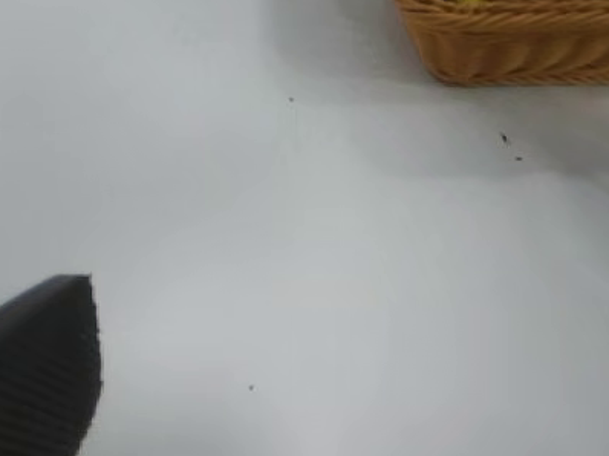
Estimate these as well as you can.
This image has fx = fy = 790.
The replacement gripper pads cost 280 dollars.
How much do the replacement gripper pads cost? The replacement gripper pads cost 280 dollars.
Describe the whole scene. A mostly empty, pale grey-white surface fills the view, with a few small dark specks scattered on it. Part of a brown wicker basket shows at the top right, with a bit of something yellow inside. A dark, ridged gripper finger is at the lower left edge.
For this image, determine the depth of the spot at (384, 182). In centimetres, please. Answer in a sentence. The spot at (384, 182) appears at a camera distance of 35.8 centimeters.
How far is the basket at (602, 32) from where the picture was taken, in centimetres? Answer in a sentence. The camera sees the basket at (602, 32) at a depth of 32.7 centimeters.
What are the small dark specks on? The pale, smooth surface
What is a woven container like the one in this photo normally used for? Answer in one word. Storage
